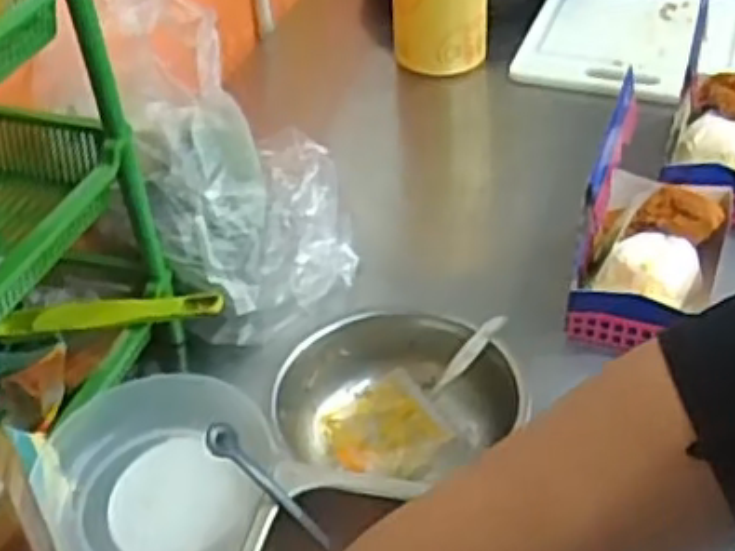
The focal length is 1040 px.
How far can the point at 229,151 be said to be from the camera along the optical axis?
888 mm

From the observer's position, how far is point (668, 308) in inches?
32.59

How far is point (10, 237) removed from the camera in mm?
798

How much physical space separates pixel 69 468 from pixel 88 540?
0.164 ft

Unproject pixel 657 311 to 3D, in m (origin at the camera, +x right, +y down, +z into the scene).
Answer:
(0.232, 0.028, 0.828)

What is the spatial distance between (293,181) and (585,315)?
10.97 inches

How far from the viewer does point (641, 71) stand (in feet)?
3.75

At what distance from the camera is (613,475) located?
0.43 m

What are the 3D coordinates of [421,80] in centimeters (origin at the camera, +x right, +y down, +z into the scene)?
(6.3, -22.7, 119.2)

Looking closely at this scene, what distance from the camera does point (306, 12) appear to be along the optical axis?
1.34m

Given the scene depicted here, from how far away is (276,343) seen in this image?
881mm

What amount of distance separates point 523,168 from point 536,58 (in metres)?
0.19

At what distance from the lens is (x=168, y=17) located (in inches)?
35.49

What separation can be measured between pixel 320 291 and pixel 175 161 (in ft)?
0.54

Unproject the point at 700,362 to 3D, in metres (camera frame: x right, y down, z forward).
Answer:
(0.147, 0.037, 0.457)

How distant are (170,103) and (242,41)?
0.44 meters

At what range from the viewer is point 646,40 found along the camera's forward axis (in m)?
1.21
